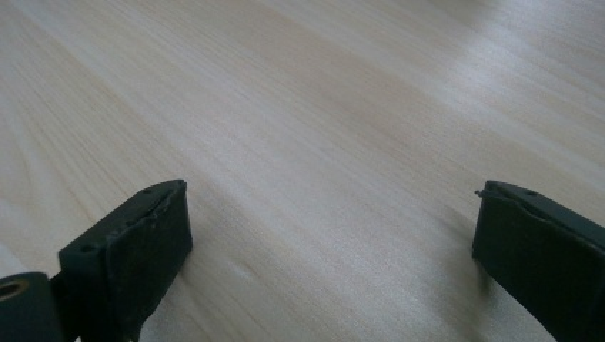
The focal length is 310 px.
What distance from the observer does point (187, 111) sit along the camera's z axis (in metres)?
0.125

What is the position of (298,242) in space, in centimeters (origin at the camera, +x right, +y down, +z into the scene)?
(-0.1, 2.4, 10.1)

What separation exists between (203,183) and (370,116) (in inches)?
2.72

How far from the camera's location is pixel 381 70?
135mm

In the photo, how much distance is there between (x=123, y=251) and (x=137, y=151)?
68 millimetres

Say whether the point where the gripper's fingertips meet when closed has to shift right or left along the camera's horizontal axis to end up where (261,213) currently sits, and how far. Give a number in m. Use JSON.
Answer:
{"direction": "left", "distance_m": 0.023}

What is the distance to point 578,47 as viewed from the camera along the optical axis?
14.1 centimetres

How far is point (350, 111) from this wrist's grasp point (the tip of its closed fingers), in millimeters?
35

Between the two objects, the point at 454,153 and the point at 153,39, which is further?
the point at 153,39

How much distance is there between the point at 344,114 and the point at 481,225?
6.5 centimetres

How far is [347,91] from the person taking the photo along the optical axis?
0.130 metres

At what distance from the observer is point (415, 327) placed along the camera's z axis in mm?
90

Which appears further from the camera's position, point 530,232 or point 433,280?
point 433,280

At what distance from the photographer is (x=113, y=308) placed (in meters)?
0.057

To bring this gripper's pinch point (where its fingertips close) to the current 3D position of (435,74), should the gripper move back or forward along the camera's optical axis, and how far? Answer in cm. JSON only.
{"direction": "forward", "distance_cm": 2.1}

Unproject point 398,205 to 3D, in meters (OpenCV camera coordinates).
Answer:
(0.033, 0.012, 0.107)

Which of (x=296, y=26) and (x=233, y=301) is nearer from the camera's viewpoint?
(x=233, y=301)

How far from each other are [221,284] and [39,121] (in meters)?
0.101

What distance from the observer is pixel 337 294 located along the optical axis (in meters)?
0.094

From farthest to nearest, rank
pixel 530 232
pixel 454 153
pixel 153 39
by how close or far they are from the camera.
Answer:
pixel 153 39
pixel 454 153
pixel 530 232

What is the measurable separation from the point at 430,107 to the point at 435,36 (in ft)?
0.142

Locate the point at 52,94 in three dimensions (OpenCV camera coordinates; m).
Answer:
(-0.105, -0.032, 0.130)

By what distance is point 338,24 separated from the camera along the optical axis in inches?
5.85

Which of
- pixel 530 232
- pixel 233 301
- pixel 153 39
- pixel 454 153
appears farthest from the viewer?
pixel 153 39

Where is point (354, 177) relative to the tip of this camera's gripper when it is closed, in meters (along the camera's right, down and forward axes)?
(0.010, -0.004, -0.001)

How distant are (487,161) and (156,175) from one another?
122 mm

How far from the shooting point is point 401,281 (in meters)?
0.096
